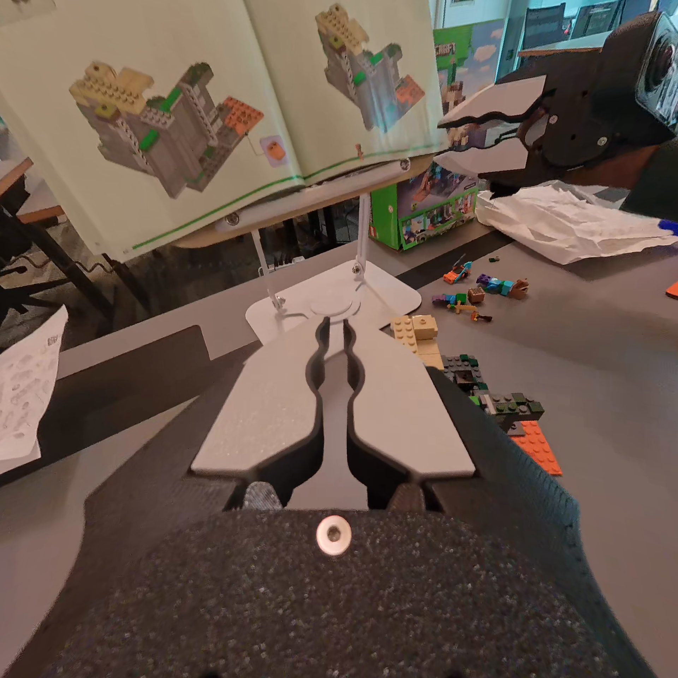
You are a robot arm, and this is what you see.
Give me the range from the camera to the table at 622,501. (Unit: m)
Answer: 0.218 m
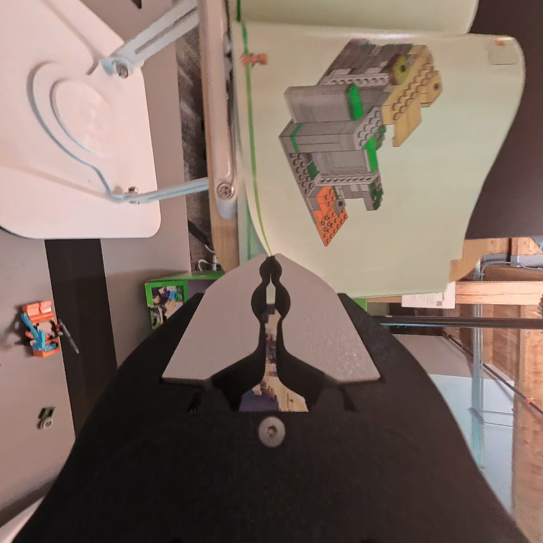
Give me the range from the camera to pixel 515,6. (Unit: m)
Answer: 0.179 m
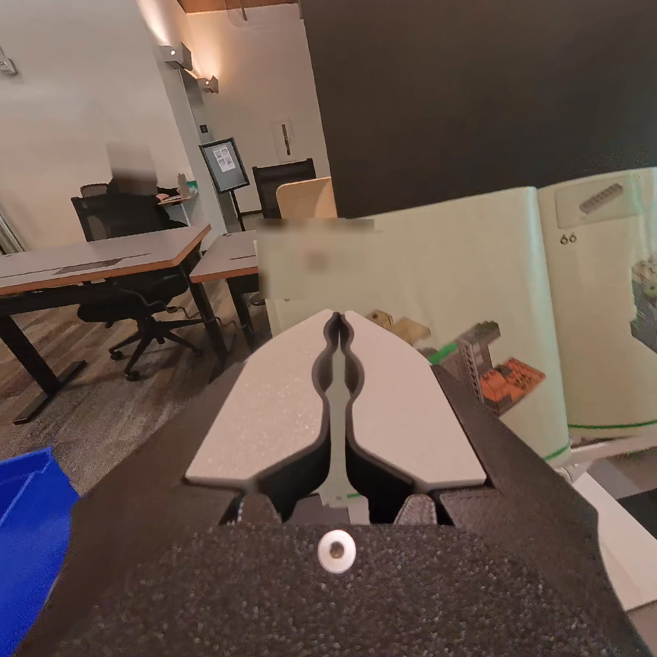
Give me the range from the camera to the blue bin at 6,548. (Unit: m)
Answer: 0.298 m
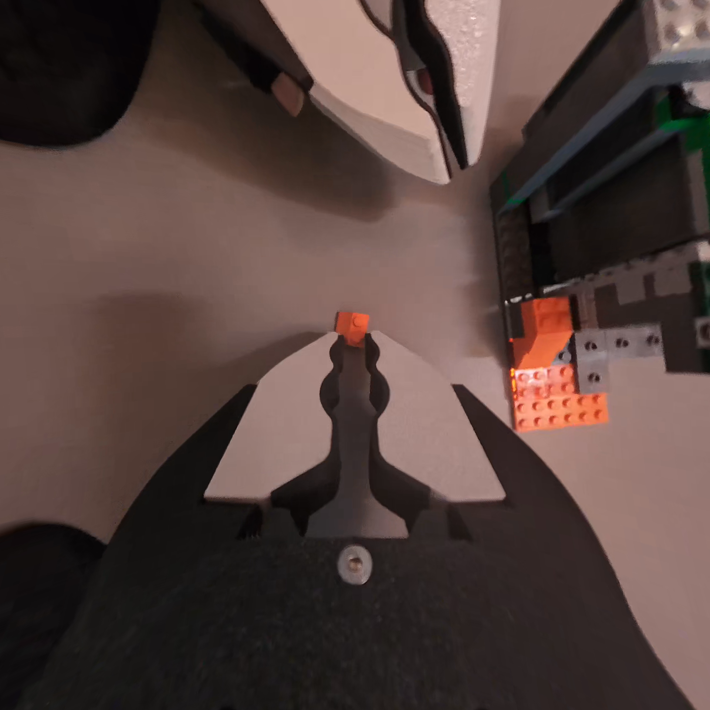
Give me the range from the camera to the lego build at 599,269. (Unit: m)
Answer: 0.124 m
